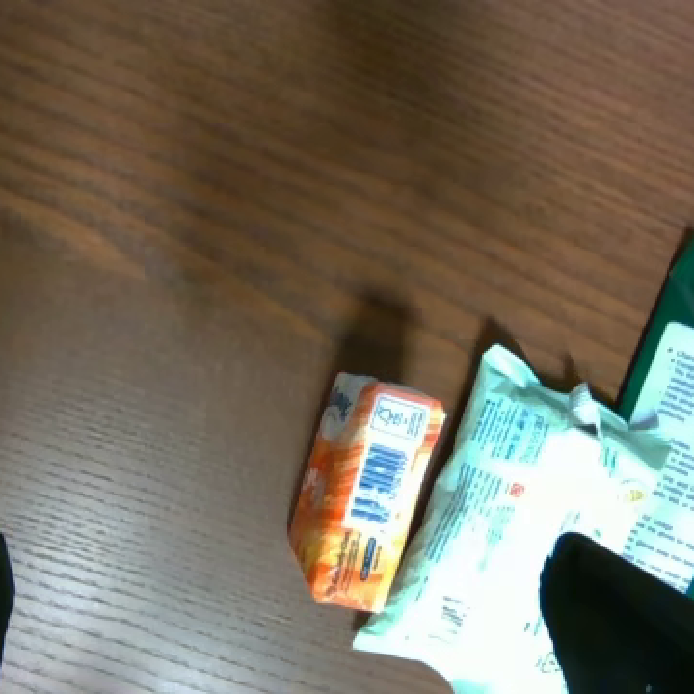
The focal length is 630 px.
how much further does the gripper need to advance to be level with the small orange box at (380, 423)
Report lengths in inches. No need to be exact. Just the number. 4
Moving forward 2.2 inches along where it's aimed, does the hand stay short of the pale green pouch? Yes
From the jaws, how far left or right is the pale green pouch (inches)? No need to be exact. right: 4
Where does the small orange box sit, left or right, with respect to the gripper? right
